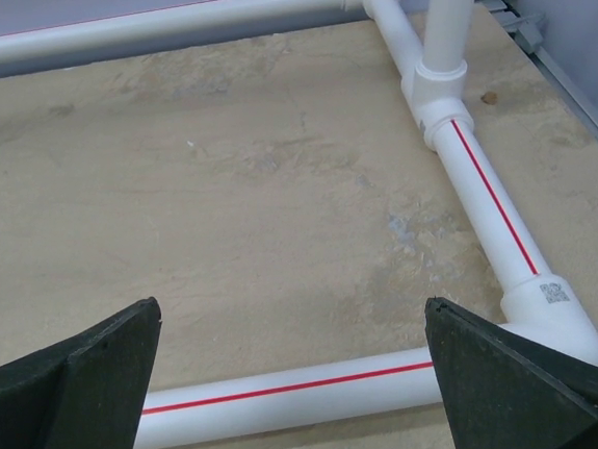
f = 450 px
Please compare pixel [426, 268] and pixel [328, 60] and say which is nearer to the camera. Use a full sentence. Measured from the camera, the closer of pixel [426, 268] and pixel [328, 60] is pixel [426, 268].
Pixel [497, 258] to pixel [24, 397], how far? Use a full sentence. Pixel [24, 397] lies at a distance from pixel [497, 258] of about 22.6 centimetres.
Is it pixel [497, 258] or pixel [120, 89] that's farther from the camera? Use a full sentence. Between pixel [497, 258] and pixel [120, 89], the one lying at greater depth is pixel [120, 89].
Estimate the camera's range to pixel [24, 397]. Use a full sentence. From where the picture was taken, pixel [24, 397] is about 7.6 centimetres away.
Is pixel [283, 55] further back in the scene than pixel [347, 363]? Yes.
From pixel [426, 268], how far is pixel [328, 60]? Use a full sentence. The distance from pixel [426, 268] to pixel [328, 60] is 23.9 centimetres.
